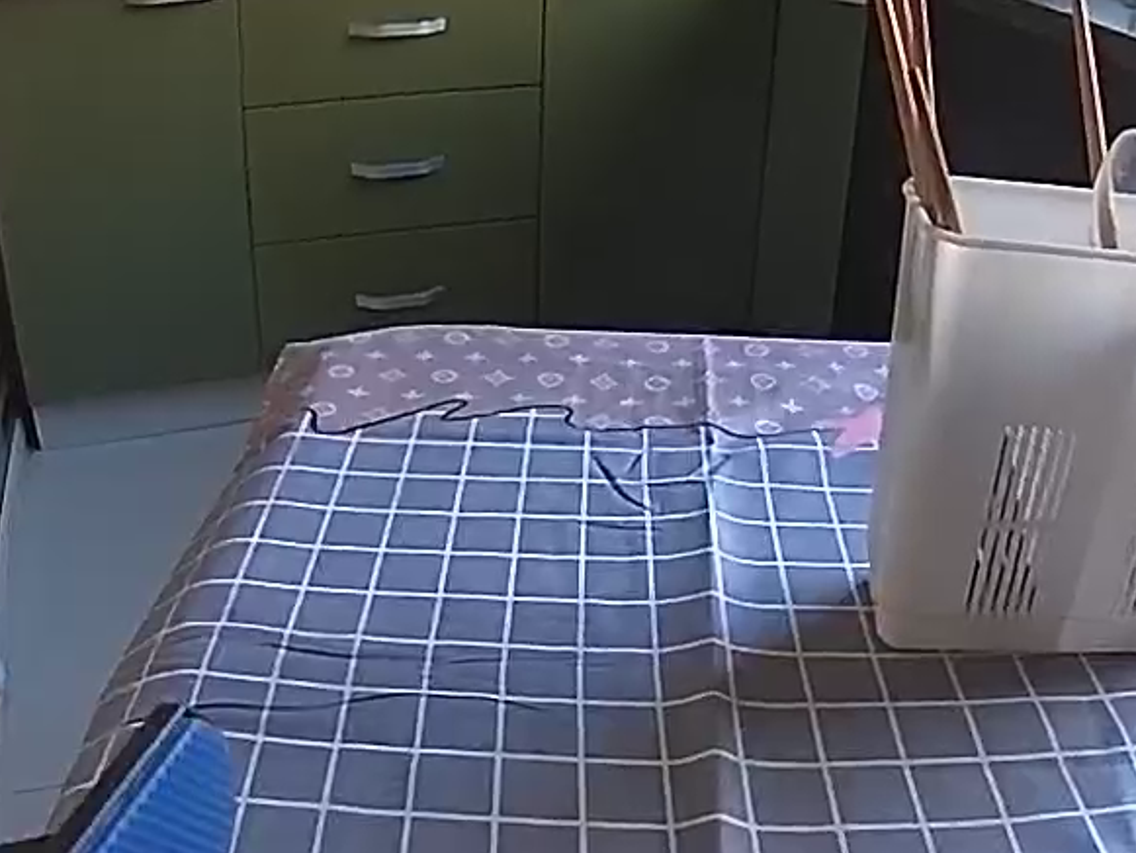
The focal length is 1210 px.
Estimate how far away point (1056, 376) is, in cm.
36.4
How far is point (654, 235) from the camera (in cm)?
204.9
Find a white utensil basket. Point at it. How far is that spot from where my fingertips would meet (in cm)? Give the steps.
Where the fingertips would meet: pixel (721, 701), depth: about 13.1 cm
White utensil basket: pixel (1086, 415), depth: about 37.1 cm
Ahead = object depth - fingertip depth = 37.1 - 13.1 = 24.0 cm
Right of the fingertips: about 11.5 cm
Down from the fingertips: about -2.6 cm
Distance = sqrt(ahead^2 + right^2 + down^2) = sqrt(24.0^2 + 11.5^2 + (-2.6)^2) = 26.7 cm
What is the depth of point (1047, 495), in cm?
38.6
